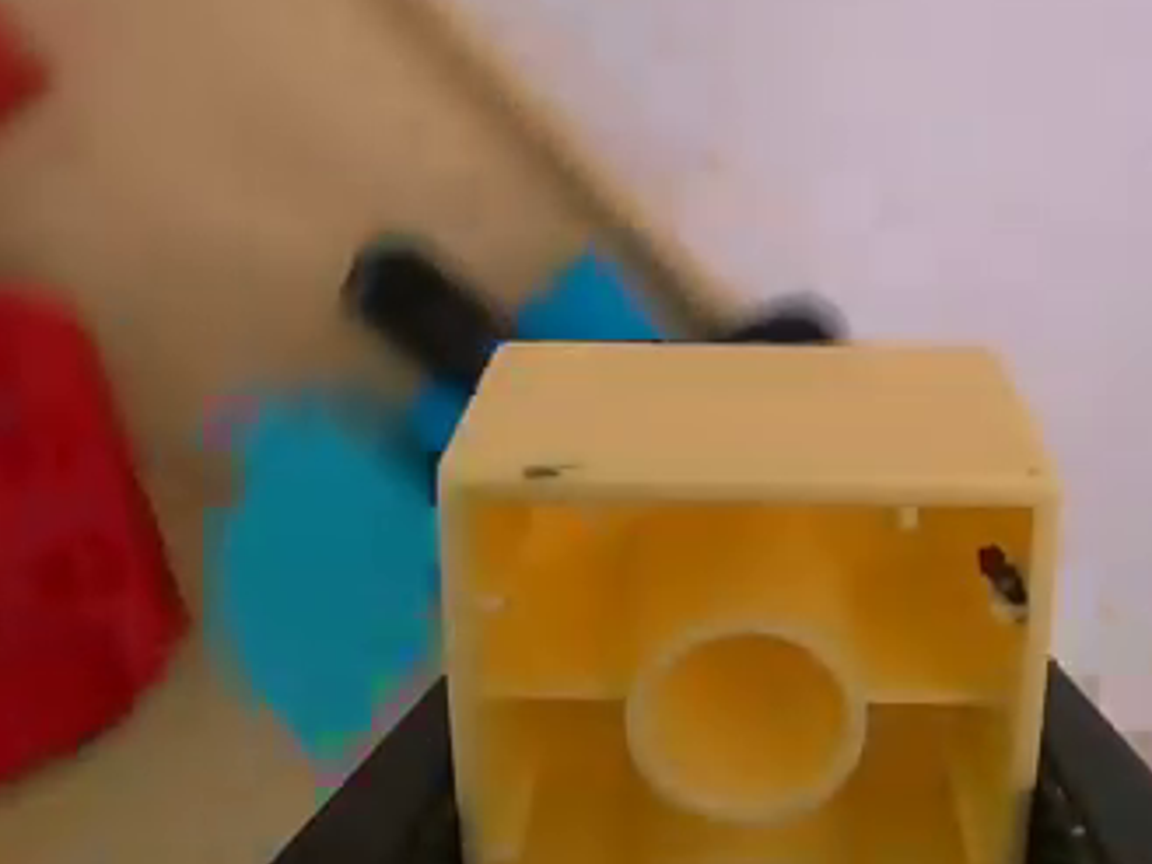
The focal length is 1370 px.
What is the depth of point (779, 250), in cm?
19.3
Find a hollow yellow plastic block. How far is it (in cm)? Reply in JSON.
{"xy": [751, 575], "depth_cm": 7.1}
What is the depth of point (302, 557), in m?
0.158
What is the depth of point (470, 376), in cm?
16.3
